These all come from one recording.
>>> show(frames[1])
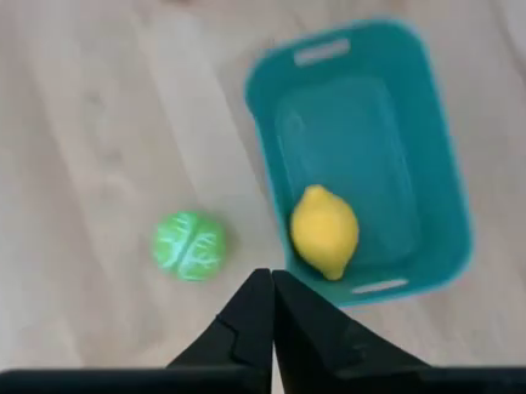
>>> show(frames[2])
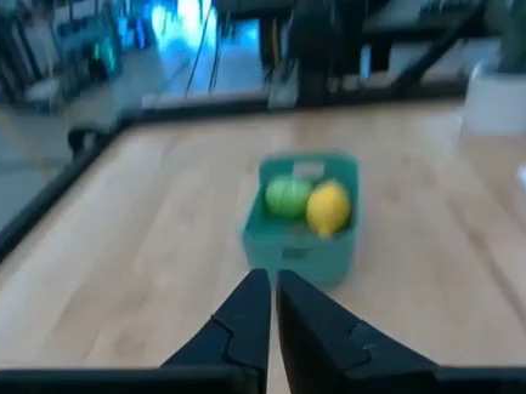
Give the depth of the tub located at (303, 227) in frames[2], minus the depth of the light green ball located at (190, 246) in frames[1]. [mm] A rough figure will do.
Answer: 151
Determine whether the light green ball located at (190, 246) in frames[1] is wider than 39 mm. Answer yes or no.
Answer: Yes
